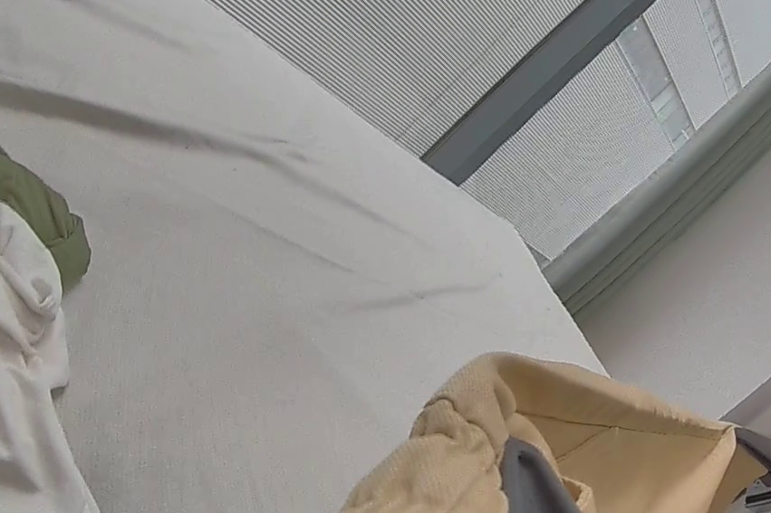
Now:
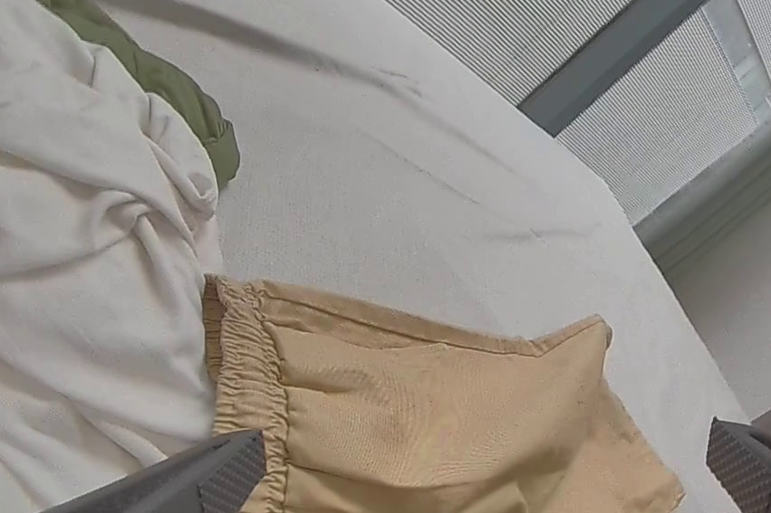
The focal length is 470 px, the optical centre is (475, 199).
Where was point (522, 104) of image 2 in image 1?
[430, 149]
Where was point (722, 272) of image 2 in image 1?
[637, 307]
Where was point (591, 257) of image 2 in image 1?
[484, 311]
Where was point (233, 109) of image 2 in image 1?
[90, 203]
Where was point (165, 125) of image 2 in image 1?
[10, 235]
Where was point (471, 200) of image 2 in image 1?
[347, 268]
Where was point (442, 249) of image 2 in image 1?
[306, 324]
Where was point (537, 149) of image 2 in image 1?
[433, 202]
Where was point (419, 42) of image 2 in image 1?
[313, 100]
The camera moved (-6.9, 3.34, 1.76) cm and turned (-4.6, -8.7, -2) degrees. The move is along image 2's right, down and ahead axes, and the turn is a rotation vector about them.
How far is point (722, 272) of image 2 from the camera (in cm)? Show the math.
In image 1: (637, 307)
Lens distortion: too large to triangulate
Depth ≈ 193.9 cm
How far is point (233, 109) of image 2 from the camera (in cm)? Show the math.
In image 1: (90, 203)
Lens distortion: too large to triangulate
Depth ≈ 34.1 cm
